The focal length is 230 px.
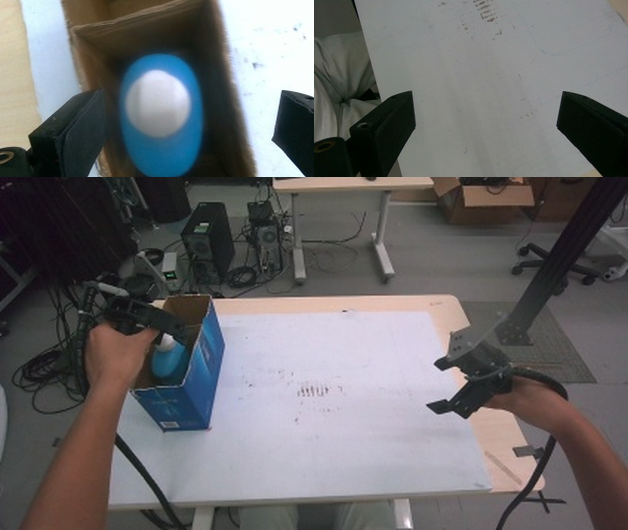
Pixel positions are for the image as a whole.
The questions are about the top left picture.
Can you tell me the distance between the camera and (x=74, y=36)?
0.476 ft

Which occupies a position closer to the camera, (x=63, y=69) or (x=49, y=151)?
(x=49, y=151)

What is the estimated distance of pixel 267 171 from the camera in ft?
0.947

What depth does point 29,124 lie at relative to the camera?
0.324m

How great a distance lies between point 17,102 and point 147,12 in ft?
0.902

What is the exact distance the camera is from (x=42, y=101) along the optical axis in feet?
1.048

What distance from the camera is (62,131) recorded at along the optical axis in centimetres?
6.9

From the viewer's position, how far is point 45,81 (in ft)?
1.052

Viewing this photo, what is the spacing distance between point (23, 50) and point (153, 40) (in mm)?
232

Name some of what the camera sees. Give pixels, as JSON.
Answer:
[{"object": "round white cap", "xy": [157, 109]}]

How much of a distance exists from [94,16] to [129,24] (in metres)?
0.077

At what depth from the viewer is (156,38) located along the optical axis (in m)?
0.195

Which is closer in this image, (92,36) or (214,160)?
(92,36)

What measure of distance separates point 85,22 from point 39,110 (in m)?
0.194

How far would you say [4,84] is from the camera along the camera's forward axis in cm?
33.3

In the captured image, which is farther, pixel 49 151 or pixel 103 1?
pixel 103 1

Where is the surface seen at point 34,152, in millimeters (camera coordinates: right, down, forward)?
(-36, 19, 68)

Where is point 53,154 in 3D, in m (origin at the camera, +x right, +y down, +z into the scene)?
(-0.030, 0.019, 0.067)
